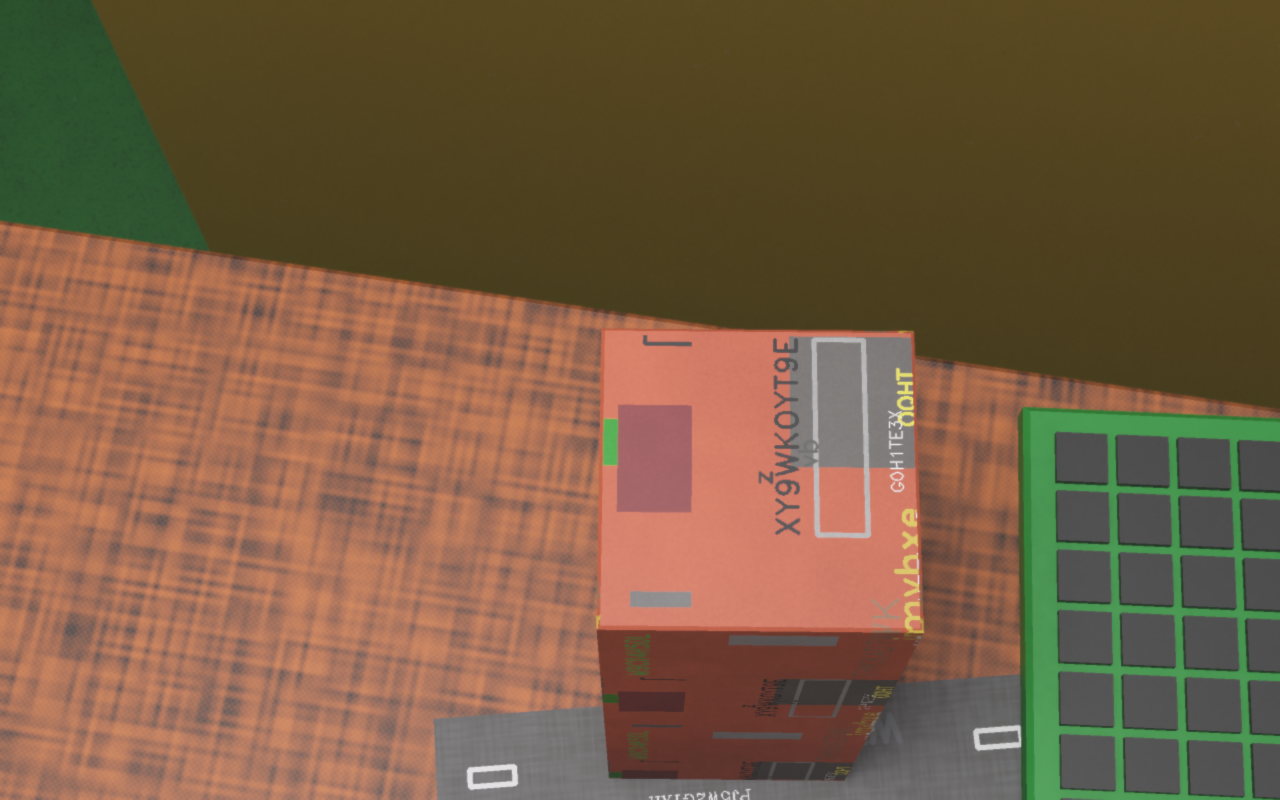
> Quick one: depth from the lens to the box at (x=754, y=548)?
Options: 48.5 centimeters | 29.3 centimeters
48.5 centimeters
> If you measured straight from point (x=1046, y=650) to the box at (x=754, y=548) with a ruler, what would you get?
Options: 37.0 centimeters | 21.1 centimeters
21.1 centimeters
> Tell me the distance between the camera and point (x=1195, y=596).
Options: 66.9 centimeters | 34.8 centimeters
66.9 centimeters
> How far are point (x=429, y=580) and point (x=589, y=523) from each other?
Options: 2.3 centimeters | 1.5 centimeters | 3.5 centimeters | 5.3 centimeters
5.3 centimeters
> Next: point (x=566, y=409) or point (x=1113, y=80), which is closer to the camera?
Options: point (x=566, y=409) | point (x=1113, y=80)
point (x=566, y=409)
